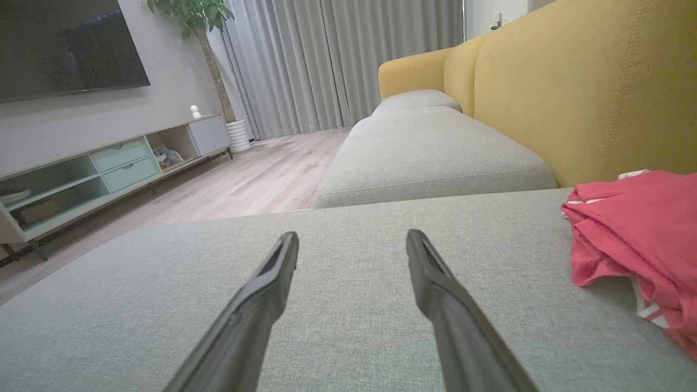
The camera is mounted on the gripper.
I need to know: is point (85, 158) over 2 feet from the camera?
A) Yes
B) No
A) Yes
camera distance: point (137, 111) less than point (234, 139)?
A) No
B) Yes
B) Yes
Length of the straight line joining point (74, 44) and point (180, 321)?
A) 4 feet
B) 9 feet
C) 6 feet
B) 9 feet
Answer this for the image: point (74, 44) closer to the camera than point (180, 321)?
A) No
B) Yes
A) No
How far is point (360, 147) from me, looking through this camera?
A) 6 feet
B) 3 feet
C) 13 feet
B) 3 feet
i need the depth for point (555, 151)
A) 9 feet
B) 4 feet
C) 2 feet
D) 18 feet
C) 2 feet
